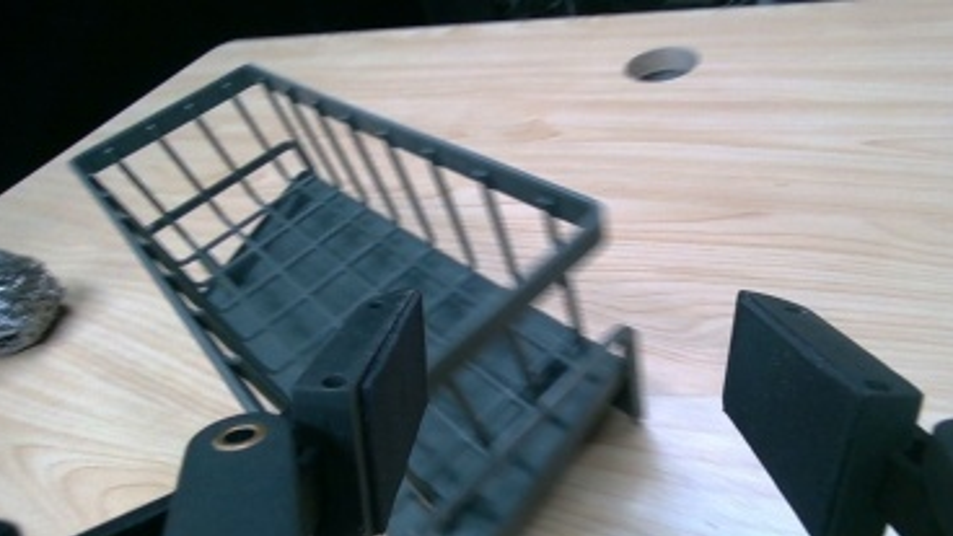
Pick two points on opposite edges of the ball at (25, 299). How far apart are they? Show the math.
True size ≈ 5.3 cm
Edge pixels: (25, 257), (25, 348)
Size in pixels = 348 - 257 = 91 px
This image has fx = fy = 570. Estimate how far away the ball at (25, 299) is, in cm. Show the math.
Depth = focal length * true size / size in pixels = 570 * 5.3 / 91 = 33.2 cm
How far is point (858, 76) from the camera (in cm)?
32.5
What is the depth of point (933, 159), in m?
0.267
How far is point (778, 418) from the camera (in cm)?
8.7
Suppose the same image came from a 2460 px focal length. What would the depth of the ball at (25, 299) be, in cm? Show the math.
Depth = focal length * true size / size in pixels = 2460 * 5.3 / 91 = 143.3 cm
